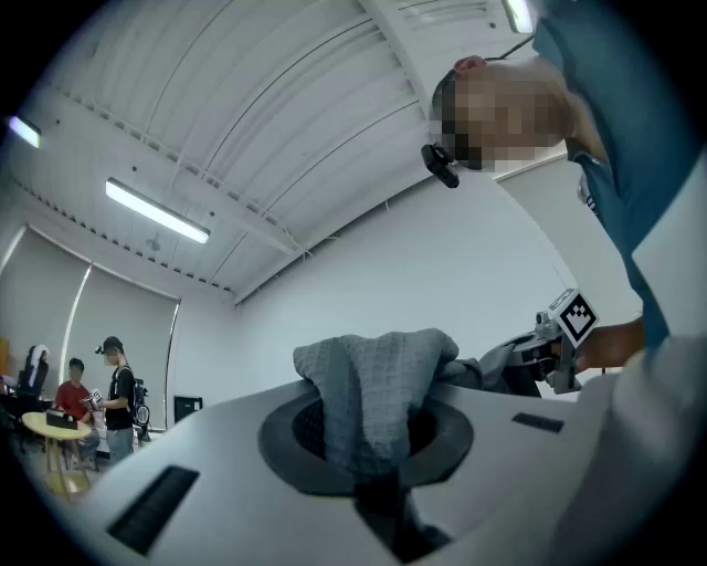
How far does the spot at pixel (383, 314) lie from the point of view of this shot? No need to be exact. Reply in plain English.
I'd estimate 1.3 m.

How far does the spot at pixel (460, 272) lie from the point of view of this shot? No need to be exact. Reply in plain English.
I'd estimate 1.0 m.

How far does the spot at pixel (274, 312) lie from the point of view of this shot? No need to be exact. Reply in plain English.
I'd estimate 2.1 m.

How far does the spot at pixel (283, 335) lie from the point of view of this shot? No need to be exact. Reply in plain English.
I'd estimate 1.8 m.

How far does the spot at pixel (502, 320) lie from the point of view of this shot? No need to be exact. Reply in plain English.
I'd estimate 0.8 m.

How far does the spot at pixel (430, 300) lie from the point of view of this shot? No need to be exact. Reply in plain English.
I'd estimate 1.1 m.

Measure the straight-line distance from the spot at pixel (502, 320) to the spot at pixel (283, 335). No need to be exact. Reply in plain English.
About 2.0 m, straight-line.

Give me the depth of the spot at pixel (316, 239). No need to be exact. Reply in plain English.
Approximately 1.8 m.

